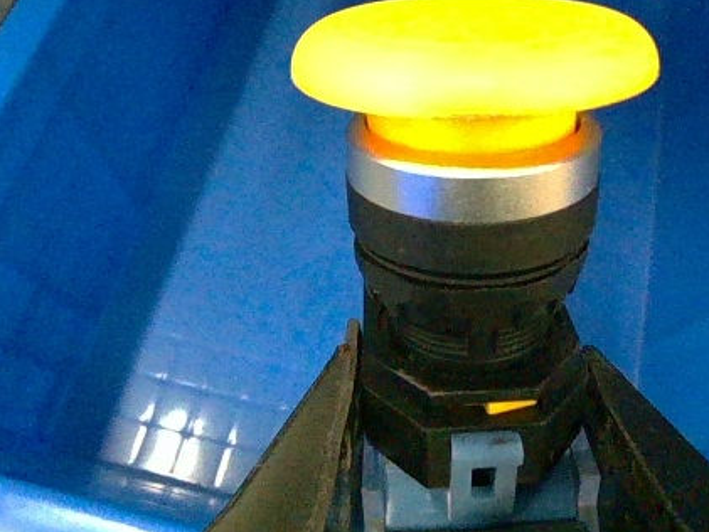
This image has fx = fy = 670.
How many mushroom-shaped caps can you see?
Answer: Just one
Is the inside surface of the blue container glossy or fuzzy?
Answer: Glossy
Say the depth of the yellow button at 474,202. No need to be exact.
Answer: approx. 7 centimeters
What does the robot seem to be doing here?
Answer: It seems to be holding a push-button switch over a blue bin.
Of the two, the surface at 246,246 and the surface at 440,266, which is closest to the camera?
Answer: the surface at 440,266
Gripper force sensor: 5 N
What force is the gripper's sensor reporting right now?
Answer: 5 N
